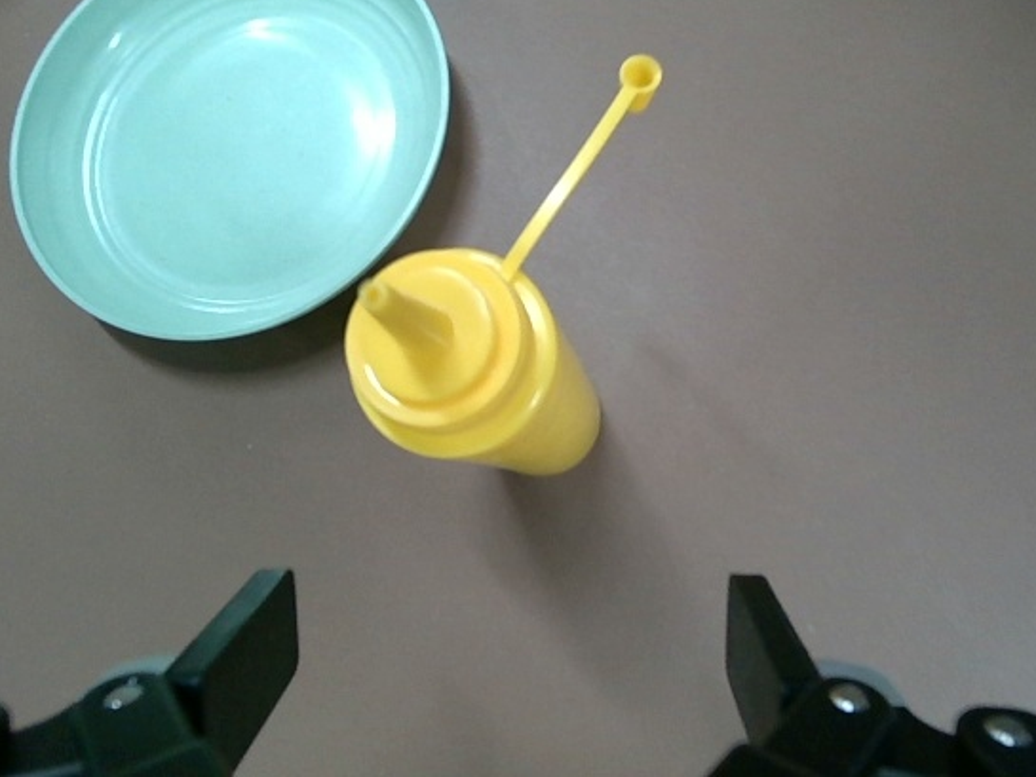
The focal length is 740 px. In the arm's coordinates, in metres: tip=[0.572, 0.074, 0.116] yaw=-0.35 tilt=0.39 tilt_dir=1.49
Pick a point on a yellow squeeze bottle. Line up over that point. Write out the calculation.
Yellow squeeze bottle: pixel (468, 373)
Spot straight below the gripper: (572, 561)
Error right in the picture ≈ -0.004 m
Error up in the picture ≈ 0.044 m
Picture right, in the arm's axes = (cos(yaw), sin(yaw)) = (cos(-0.35), sin(-0.35)) = (0.939, -0.343)
Picture up, in the arm's axes = (-sin(yaw), cos(yaw)) = (0.343, 0.939)
Move = error right × picture right + error up × picture up = -0.004 × (0.939, -0.343) + 0.044 × (0.343, 0.939) = (0.011, 0.043) m
Target = tip + move = (0.572, 0.074) + (0.011, 0.043) = (0.583, 0.117) m
Length of the move = √(0.011² + 0.043²) = 0.044 m
Already lined up (within 0.02 m)? 0.044 ≥ 0.02, so no
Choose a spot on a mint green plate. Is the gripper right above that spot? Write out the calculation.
Mint green plate: pixel (230, 122)
Spot straight below the gripper: (572, 561)
Error right in the picture ≈ -0.154 m
Error up in the picture ≈ 0.195 m
Picture right, in the arm's axes = (cos(yaw), sin(yaw)) = (cos(-0.35), sin(-0.35)) = (0.939, -0.343)
Picture up, in the arm's axes = (-sin(yaw), cos(yaw)) = (0.343, 0.939)
Move = error right × picture right + error up × picture up = -0.154 × (0.939, -0.343) + 0.195 × (0.343, 0.939) = (-0.078, 0.236) m
Target = tip + move = (0.572, 0.074) + (-0.078, 0.236) = (0.494, 0.310) m
Length of the move = √((-0.078)² + 0.236²) = 0.249 m
Lined up (within 0.02 m)? 0.249 ≥ 0.02, so no
